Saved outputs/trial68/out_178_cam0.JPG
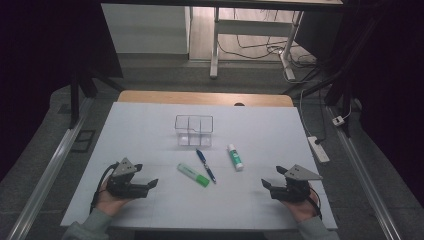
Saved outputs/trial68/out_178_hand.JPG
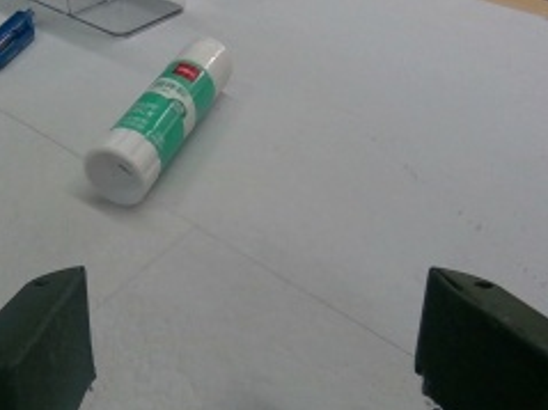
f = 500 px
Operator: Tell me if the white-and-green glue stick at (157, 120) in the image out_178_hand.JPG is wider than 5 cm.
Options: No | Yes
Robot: No
